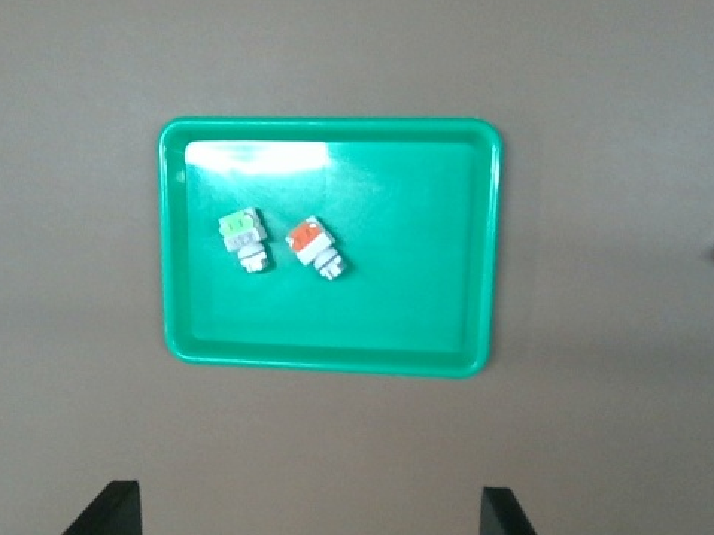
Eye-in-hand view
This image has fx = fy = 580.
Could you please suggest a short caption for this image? Two small connector-like pieces in a green tray
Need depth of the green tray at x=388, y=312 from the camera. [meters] 0.603m.
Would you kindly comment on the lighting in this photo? The scene is evenly lit overall, with a bright glare reflecting off the upper left part of the surface in the middle.
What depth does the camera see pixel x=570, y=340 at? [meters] 0.591m.
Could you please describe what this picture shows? A green rectangular tray sits on a plain grayish-brown surface, holding two small white plastic pieces, one with a light green section and one with an orange section, while two dark gripper tips show at the bottom edge.
